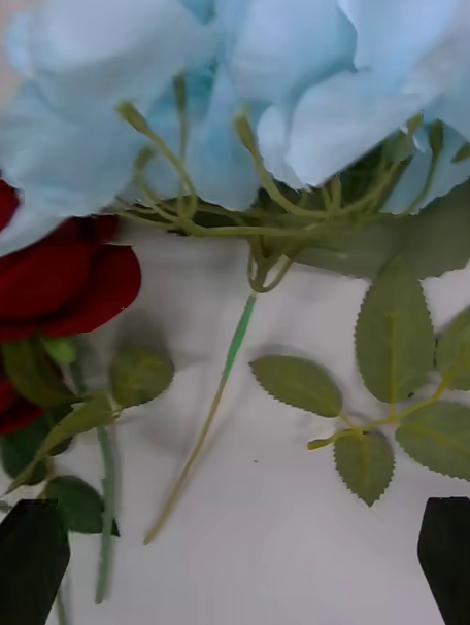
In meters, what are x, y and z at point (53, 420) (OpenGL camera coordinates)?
(-0.104, -0.062, -0.230)

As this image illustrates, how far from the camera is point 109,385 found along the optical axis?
221 millimetres

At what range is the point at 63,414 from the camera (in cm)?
23.1

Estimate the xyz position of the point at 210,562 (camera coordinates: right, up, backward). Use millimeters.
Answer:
(-15, -158, -254)

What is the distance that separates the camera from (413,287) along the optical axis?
163 mm

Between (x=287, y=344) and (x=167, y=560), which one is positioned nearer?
(x=287, y=344)

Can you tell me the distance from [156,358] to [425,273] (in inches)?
5.16

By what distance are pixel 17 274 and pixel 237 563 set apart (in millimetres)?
213

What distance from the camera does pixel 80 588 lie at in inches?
11.96

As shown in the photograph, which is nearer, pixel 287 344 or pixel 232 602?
pixel 287 344

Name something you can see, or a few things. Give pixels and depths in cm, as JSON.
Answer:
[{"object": "red flower", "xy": [54, 278], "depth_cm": 15.5}]

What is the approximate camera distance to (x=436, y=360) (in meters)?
0.169

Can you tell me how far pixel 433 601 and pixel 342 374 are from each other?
0.470ft

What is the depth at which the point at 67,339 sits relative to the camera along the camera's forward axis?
0.166 metres

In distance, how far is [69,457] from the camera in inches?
10.10

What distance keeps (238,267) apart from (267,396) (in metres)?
0.066

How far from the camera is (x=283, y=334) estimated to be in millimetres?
187

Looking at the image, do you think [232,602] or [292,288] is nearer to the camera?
[292,288]
